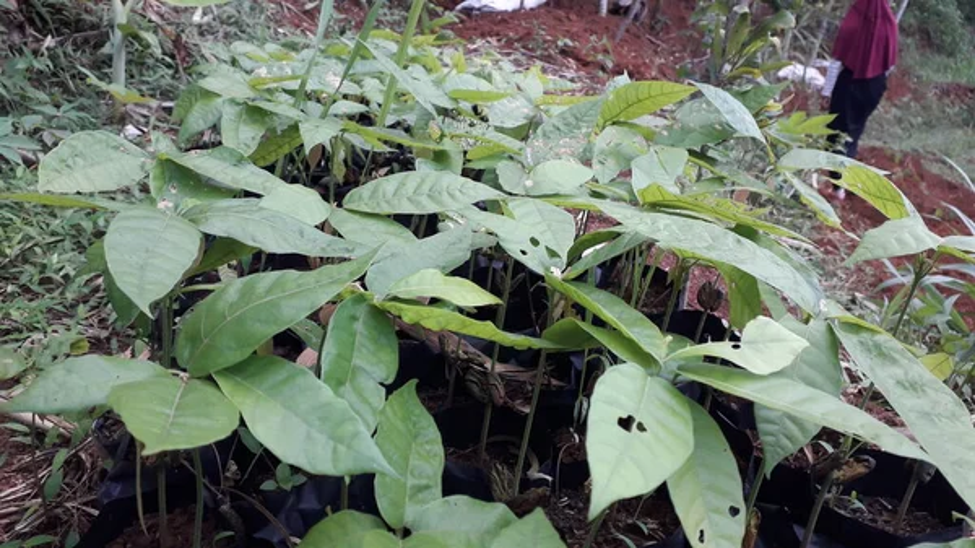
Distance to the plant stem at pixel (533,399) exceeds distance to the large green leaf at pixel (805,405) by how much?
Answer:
239 mm.
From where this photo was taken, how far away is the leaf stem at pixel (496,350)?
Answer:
1005 mm.
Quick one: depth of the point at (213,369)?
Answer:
718 mm.
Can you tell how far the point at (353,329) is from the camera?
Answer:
773 mm.
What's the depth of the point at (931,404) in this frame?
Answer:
773 mm.
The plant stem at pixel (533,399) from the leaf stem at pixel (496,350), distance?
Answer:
67 mm.
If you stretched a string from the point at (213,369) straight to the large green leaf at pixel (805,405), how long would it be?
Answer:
402 mm.
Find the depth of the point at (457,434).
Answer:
1099 mm.
